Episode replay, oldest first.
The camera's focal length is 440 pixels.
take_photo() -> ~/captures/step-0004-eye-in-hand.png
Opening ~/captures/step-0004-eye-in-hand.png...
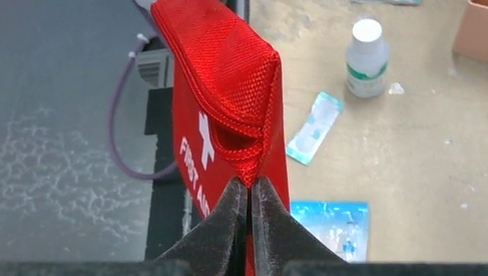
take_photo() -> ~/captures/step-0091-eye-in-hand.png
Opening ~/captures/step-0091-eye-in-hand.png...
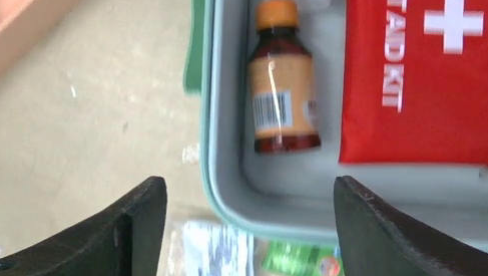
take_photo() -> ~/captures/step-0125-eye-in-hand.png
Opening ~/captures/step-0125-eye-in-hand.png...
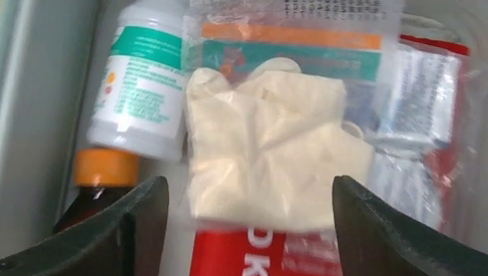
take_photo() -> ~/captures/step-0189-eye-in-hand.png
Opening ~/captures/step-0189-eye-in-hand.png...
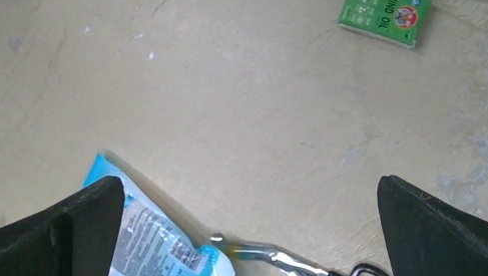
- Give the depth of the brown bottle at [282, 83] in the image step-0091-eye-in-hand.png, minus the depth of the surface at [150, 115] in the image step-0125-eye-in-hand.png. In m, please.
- 0.08 m
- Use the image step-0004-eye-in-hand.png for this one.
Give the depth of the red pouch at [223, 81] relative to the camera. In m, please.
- 0.14 m
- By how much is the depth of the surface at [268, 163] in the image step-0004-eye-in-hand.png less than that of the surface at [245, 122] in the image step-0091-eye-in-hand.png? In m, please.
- 0.17 m
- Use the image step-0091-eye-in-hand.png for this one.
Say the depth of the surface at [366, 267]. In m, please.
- 0.11 m
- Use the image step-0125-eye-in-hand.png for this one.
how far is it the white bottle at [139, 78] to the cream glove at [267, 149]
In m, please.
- 0.06 m
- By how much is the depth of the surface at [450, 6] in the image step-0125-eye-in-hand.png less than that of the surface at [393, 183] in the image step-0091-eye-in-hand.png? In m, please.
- 0.08 m
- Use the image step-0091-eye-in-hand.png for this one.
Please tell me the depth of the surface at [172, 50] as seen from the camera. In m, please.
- 0.34 m
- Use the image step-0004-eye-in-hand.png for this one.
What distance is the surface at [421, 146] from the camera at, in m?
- 0.47 m
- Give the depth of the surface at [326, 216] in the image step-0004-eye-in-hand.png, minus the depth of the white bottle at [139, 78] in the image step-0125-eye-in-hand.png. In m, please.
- 0.27 m
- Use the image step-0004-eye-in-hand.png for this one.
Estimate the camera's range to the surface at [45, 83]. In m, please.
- 0.62 m
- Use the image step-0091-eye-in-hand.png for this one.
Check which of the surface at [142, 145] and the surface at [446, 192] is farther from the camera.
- the surface at [142, 145]
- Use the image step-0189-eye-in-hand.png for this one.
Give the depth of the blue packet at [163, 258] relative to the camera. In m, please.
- 0.36 m
